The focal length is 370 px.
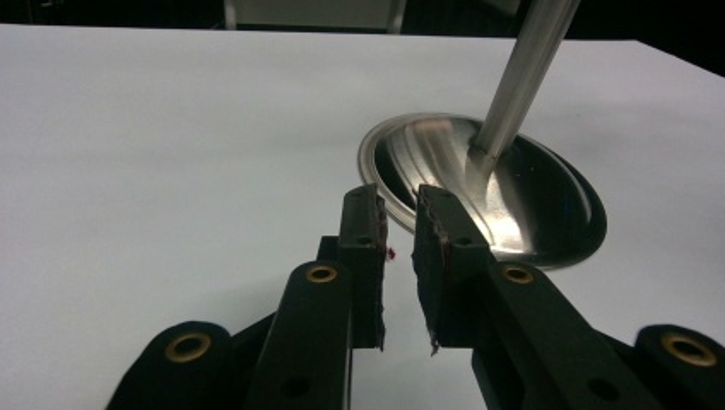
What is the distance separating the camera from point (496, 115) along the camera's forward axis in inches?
7.55

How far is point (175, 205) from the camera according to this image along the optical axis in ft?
0.56

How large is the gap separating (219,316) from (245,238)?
39mm

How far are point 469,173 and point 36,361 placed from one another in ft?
0.66

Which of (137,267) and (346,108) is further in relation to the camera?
(346,108)

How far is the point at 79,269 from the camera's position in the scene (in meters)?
0.14

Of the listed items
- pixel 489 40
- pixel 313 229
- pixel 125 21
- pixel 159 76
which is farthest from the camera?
pixel 125 21

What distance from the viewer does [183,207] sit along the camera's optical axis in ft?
0.56

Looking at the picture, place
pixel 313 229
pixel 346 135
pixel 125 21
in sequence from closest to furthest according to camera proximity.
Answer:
pixel 313 229, pixel 346 135, pixel 125 21

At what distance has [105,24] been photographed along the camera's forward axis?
5.113ft

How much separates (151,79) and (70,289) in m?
0.18

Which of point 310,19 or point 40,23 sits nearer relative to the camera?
point 40,23

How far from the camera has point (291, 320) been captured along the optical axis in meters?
0.06

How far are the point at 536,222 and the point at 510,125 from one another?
2.08 inches

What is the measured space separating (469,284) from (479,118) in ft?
0.75

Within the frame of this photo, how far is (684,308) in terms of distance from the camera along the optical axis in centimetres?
17.0

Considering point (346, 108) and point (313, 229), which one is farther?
point (346, 108)

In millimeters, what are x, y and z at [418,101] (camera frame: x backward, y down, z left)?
(-297, -83, -44)

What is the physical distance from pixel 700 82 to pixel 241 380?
2.078ft

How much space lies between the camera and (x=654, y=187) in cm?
25.2

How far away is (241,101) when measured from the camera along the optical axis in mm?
253

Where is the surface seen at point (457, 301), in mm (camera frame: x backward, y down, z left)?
(-78, 20, -20)

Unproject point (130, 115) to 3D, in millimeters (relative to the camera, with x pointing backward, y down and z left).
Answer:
(-220, -54, 139)
